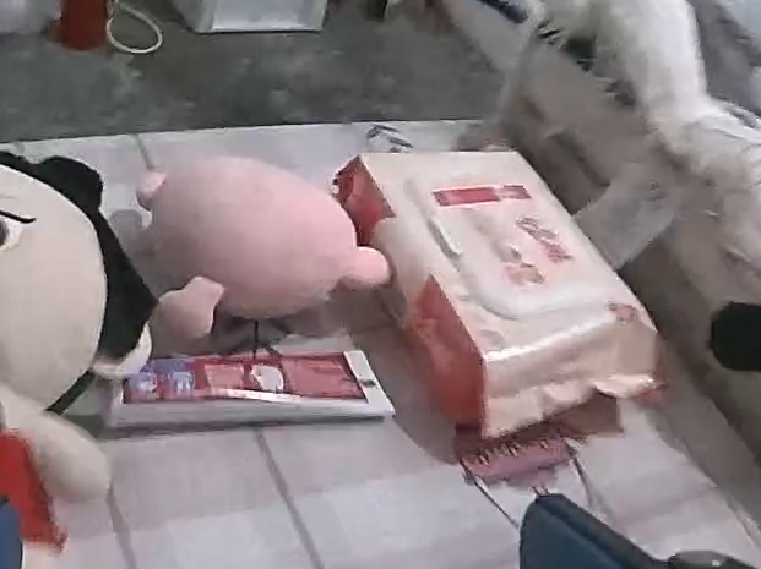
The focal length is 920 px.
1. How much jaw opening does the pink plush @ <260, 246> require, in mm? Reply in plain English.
The pink plush @ <260, 246> measures 97 mm across.
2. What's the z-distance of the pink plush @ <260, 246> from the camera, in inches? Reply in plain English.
From the viewpoint of this photo, the pink plush @ <260, 246> is 16.5 in away.
